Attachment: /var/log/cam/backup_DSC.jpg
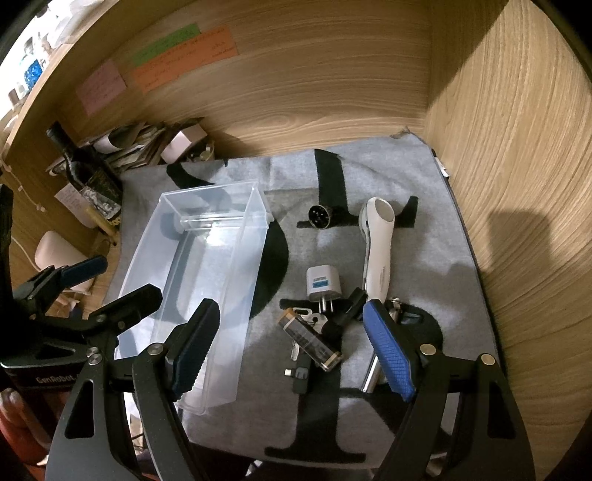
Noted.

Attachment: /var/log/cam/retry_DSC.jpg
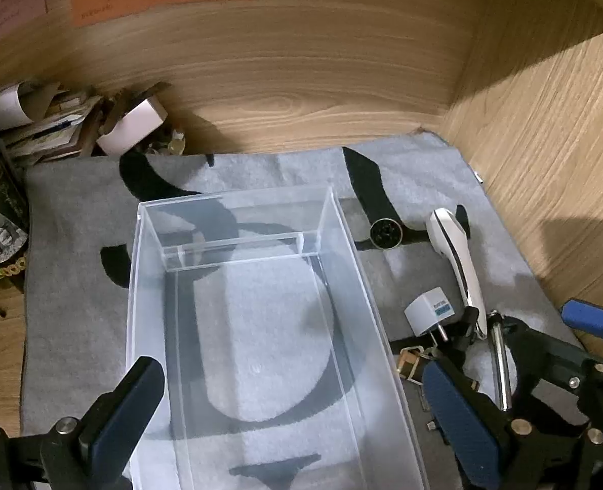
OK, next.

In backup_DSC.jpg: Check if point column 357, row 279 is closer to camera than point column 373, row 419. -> no
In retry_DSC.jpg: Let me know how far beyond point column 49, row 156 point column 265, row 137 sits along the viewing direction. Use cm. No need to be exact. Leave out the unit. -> 21
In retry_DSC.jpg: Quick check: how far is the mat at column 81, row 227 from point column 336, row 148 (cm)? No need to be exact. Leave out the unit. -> 31
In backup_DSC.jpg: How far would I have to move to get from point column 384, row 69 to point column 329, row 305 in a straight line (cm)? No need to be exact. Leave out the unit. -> 37
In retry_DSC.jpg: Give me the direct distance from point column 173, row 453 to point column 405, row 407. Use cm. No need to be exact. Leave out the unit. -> 17
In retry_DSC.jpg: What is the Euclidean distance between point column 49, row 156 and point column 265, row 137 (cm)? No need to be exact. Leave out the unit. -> 29
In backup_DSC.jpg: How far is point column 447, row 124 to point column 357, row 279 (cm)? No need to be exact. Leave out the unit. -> 28
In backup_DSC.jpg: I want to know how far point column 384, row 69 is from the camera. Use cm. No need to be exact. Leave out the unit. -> 27
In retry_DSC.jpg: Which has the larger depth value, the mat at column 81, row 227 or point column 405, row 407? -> mat at column 81, row 227
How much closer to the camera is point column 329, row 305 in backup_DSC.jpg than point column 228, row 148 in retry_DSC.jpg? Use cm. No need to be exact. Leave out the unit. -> 18
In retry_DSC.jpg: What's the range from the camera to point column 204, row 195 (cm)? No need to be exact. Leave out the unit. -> 24
